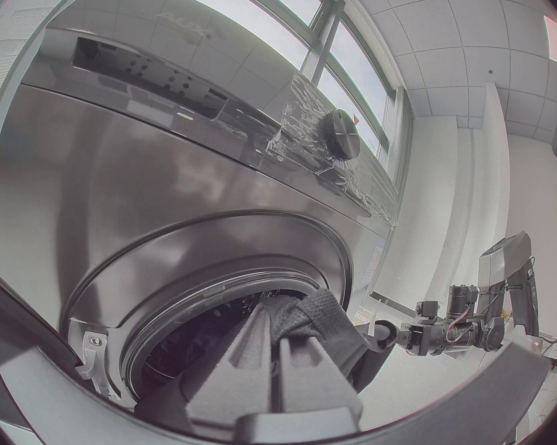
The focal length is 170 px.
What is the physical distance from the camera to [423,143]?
71.80 inches

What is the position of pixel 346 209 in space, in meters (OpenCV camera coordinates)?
(0.092, -0.016, 0.224)

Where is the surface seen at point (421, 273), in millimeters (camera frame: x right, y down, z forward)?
(1787, 658, 1744)

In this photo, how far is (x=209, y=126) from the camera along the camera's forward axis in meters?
0.10

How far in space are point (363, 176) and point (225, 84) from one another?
210 millimetres

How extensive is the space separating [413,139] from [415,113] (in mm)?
439

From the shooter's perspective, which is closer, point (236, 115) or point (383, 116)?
point (236, 115)

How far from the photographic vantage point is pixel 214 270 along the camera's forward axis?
0.483 feet

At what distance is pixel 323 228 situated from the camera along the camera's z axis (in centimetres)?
21.1

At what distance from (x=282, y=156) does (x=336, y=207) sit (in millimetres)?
102

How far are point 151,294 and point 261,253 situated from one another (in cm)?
10.9

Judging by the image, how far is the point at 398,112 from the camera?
1600 millimetres

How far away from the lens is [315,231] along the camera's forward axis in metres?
0.21

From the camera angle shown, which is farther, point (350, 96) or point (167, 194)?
point (350, 96)

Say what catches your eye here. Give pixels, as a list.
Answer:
- cloth (311, 312)

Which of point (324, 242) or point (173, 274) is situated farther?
point (324, 242)

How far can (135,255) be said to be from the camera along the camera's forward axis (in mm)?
102

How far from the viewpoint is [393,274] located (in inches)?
79.46
